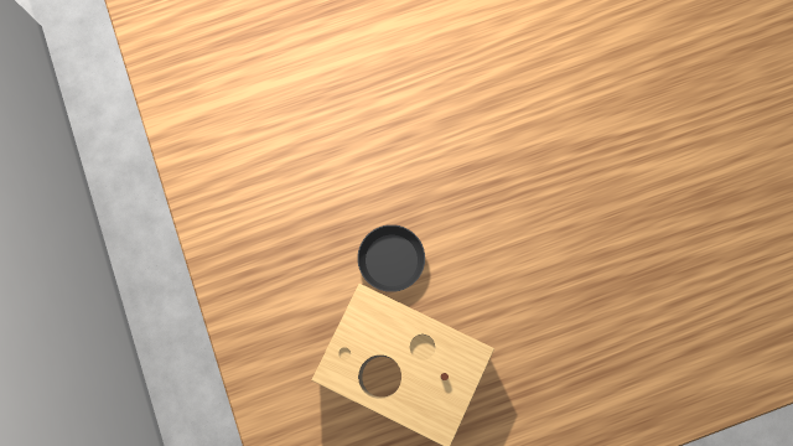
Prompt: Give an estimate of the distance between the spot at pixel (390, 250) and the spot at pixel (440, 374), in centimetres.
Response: 14.5

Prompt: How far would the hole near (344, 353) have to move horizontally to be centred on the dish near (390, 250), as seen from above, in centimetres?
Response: 10.2

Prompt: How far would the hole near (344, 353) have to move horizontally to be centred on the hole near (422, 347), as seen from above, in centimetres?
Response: 7.0

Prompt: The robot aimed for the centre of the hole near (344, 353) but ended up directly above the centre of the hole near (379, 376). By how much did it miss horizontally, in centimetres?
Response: 3.8

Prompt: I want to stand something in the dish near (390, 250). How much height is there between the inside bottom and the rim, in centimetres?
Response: 1.6

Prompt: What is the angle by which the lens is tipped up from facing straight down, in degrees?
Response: 11

